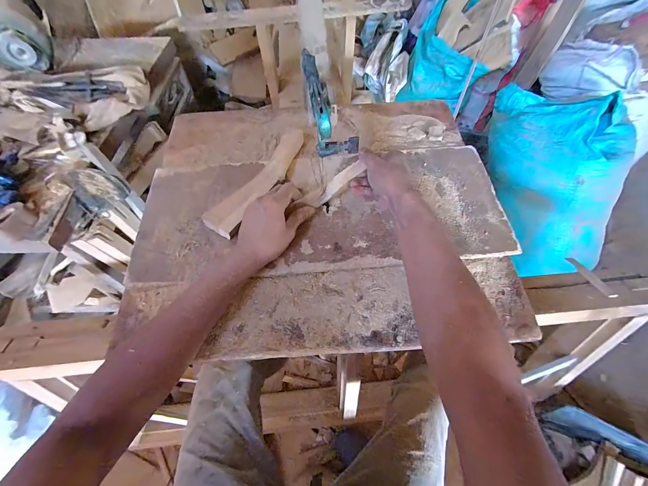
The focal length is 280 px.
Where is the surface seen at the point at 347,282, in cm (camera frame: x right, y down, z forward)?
(3.5, 6.0, 43.4)

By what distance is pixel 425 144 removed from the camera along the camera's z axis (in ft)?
1.84

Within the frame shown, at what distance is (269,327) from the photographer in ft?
1.33

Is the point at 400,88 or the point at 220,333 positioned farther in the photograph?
the point at 400,88

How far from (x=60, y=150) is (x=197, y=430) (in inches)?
29.58

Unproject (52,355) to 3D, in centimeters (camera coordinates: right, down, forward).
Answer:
(-59.1, 24.4, 61.5)

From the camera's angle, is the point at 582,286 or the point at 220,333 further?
the point at 582,286

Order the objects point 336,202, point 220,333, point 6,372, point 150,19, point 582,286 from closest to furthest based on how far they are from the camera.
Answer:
point 220,333 < point 336,202 < point 6,372 < point 582,286 < point 150,19

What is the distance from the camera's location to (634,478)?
80.8cm

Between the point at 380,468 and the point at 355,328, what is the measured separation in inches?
12.02

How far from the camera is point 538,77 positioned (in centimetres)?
114.1

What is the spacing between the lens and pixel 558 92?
1.10 metres

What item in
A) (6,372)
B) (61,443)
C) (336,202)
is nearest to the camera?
(61,443)

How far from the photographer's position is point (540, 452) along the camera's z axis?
0.24 metres

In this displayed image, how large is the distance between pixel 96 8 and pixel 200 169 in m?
1.36

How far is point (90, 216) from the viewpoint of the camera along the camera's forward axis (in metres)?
0.71

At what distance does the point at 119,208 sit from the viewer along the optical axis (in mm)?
741

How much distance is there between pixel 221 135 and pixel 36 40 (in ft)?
2.70

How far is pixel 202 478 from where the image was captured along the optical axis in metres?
0.48

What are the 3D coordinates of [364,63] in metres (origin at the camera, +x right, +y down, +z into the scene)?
(0.224, -0.997, 1.571)

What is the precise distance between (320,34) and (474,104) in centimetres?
133.5

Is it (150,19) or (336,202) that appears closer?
(336,202)

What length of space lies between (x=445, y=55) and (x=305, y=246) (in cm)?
132.6
